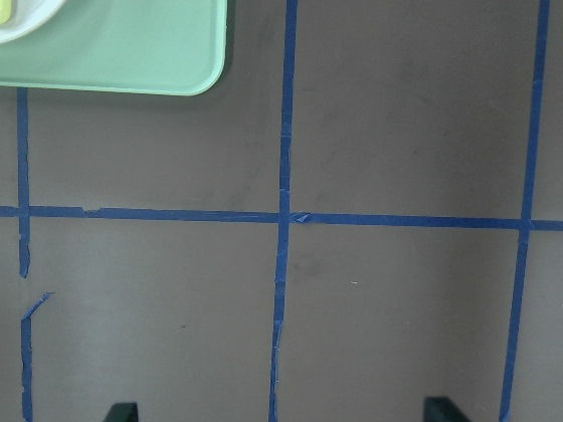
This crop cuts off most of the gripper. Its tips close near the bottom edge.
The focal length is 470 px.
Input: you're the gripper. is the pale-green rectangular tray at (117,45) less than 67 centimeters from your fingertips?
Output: Yes.
